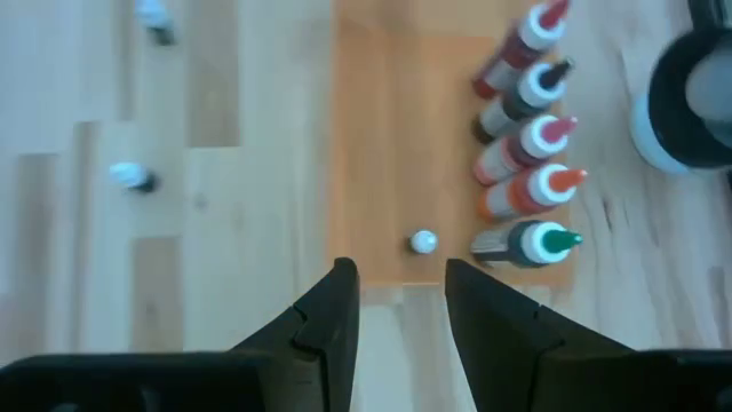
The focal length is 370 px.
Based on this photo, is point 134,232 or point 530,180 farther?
point 134,232

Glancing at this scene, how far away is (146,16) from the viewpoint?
29.3 cm

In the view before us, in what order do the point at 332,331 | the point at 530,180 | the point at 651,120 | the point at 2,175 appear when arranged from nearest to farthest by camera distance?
the point at 332,331 → the point at 530,180 → the point at 2,175 → the point at 651,120

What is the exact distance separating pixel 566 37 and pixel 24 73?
1.654 feet

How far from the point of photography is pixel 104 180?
30.1 cm

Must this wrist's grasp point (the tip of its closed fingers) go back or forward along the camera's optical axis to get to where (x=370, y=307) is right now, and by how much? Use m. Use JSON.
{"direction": "forward", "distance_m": 0.205}

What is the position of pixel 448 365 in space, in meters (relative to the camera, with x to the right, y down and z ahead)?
(0.070, 0.134, 0.316)

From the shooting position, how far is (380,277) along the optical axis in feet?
1.046

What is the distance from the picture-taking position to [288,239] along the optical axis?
0.314 meters

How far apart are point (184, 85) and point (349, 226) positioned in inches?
7.45

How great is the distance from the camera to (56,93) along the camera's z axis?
1.006ft

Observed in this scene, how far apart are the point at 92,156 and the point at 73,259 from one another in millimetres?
84

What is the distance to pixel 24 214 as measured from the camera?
0.288m

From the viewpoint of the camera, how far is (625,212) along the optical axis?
362mm

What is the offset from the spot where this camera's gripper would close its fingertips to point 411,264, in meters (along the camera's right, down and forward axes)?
(0.028, 0.031, 0.215)

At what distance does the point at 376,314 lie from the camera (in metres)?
0.315

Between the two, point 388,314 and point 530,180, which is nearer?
point 530,180

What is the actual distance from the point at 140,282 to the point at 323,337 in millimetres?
289

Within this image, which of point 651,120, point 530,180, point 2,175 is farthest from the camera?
point 651,120

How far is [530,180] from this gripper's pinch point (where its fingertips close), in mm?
188

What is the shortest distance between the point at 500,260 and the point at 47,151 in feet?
1.226

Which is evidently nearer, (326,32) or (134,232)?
(134,232)

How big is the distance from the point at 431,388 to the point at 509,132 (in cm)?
22.3

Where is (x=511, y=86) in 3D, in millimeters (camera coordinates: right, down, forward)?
(111, -94, 285)

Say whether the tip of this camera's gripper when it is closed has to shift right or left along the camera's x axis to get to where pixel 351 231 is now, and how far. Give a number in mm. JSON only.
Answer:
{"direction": "left", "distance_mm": 24}

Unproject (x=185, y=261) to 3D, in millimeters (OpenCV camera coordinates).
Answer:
(-147, 43, 299)

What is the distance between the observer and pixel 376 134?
0.340m
